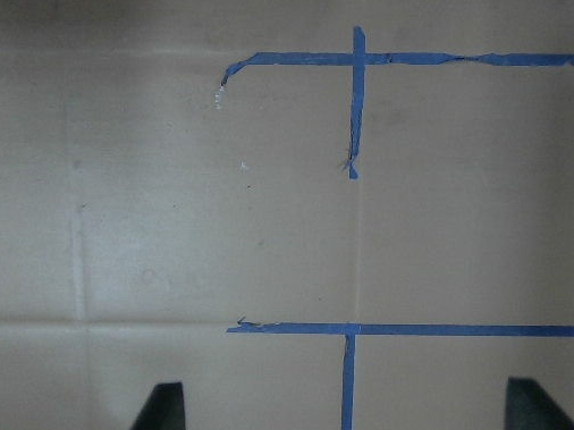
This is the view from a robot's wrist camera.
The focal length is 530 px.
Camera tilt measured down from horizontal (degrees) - 79°
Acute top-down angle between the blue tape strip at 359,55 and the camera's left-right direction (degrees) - 88°
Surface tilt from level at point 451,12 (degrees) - 0°
